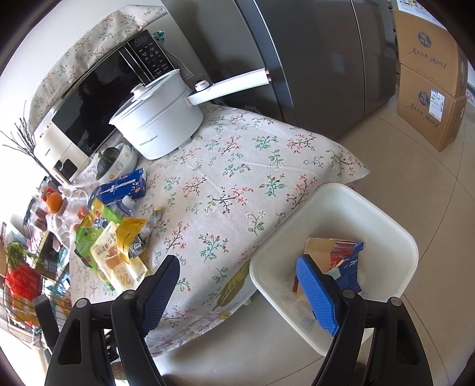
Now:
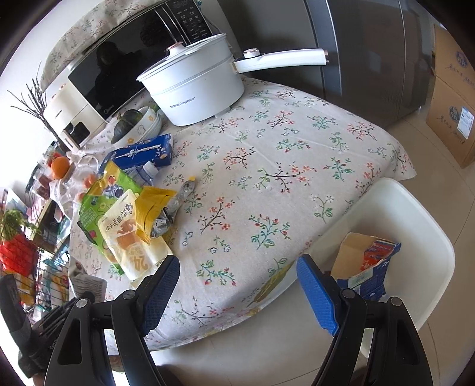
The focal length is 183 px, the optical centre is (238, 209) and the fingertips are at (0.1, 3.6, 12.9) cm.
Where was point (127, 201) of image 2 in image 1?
[111, 230]
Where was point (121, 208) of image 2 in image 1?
[107, 236]
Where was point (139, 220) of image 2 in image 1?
[119, 245]
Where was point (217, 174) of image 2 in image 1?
[177, 202]
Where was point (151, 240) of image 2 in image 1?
[130, 260]
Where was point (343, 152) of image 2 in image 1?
[279, 169]
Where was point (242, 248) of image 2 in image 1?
[194, 261]
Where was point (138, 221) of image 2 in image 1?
[118, 246]
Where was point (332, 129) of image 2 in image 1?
[272, 147]
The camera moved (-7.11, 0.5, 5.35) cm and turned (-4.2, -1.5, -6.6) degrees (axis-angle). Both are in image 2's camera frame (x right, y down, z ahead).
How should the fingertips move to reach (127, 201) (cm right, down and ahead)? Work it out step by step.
Match in image 1: (111, 230)
Lens distortion: too large to triangulate
Estimated depth ~ 26.0 cm
Right of the camera ~ -18.3 cm
Down from the camera ~ -1.3 cm
Offset = (right, down, depth) - fingertips = (-18.3, -1.3, 26.0) - (0.1, 3.6, 12.9) = (-18.4, -4.9, 13.1) cm
Is that point where the fingertips would close? no
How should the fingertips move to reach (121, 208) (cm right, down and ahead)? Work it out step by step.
Match in image 1: (107, 236)
Lens distortion: too large to triangulate
Estimated depth ~ 26.0 cm
Right of the camera ~ -19.6 cm
Down from the camera ~ -0.1 cm
Offset = (right, down, depth) - fingertips = (-19.6, -0.1, 26.0) - (0.1, 3.6, 12.9) = (-19.7, -3.7, 13.1) cm
Is that point where the fingertips would close? no
